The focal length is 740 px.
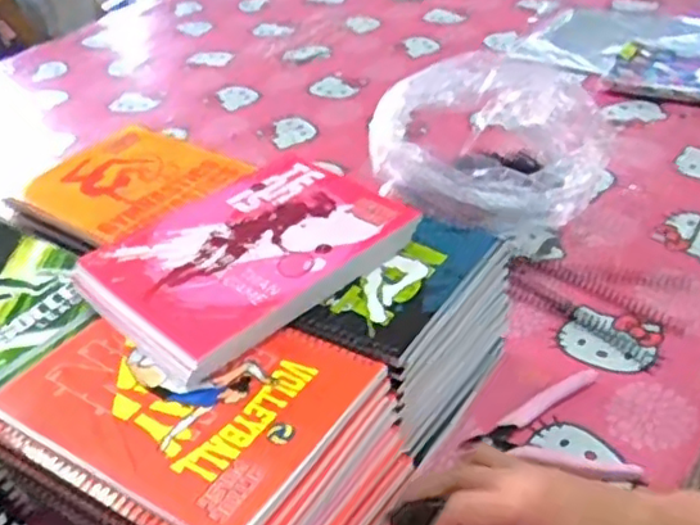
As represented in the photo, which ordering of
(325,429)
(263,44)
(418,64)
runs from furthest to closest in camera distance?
(263,44) → (418,64) → (325,429)

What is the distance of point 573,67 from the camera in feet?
3.38

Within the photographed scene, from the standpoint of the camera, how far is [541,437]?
538 mm

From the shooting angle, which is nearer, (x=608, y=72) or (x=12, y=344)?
(x=12, y=344)

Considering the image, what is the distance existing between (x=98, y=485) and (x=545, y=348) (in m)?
0.37

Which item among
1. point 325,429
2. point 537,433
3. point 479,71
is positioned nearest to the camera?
point 325,429

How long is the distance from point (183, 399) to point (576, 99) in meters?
0.46

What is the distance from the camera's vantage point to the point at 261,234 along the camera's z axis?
0.54m

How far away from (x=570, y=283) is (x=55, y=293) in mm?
432

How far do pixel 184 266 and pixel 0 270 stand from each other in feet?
0.55

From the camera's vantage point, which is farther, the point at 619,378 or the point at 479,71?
the point at 479,71

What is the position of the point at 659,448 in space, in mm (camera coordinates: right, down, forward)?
(223, 134, 518)

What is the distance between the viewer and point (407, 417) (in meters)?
0.48

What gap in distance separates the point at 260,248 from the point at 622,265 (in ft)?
1.15

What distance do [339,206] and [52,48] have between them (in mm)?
1037

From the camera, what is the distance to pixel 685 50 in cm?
104.1

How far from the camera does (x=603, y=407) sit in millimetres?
547

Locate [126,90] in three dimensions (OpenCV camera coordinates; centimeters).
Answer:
(-33.1, -25.5, 112.5)

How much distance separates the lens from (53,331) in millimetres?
510

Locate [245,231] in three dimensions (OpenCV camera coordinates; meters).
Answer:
(-0.075, -0.022, 0.541)

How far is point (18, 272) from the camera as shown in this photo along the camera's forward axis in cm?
57.3

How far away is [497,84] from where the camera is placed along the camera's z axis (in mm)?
760

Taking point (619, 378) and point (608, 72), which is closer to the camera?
point (619, 378)
